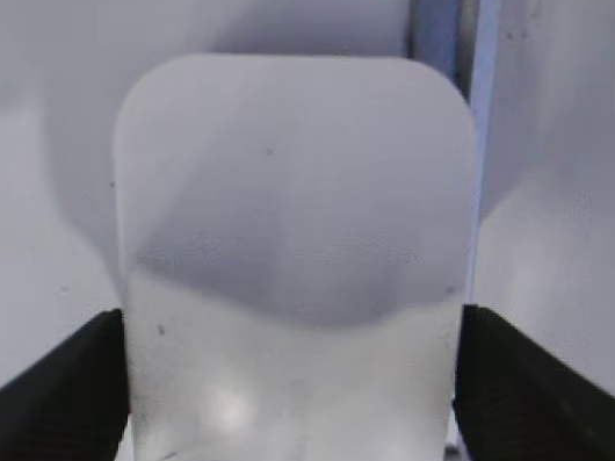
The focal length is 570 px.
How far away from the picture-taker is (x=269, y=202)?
103 mm

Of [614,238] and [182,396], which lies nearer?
[182,396]

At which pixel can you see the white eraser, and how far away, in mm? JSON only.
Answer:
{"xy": [292, 200], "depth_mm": 103}

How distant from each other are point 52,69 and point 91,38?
0.035 feet

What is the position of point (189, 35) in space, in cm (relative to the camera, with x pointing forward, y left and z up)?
(12.0, 2.5, 4.1)

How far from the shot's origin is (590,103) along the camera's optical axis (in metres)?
0.14

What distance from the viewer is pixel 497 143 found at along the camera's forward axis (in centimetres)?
14.0

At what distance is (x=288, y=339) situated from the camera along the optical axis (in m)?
0.11

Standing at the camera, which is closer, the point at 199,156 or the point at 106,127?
the point at 199,156

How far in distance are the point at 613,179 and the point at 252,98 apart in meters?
0.10

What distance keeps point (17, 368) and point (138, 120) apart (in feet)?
0.28

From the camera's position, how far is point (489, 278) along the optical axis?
6.06 inches

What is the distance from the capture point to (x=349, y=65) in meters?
0.10

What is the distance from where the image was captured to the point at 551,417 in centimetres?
8.3

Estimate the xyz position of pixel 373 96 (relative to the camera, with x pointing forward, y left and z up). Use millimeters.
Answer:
(103, -12, 24)

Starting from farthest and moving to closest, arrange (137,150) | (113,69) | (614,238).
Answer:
(614,238)
(113,69)
(137,150)

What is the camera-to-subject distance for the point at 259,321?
10.7cm
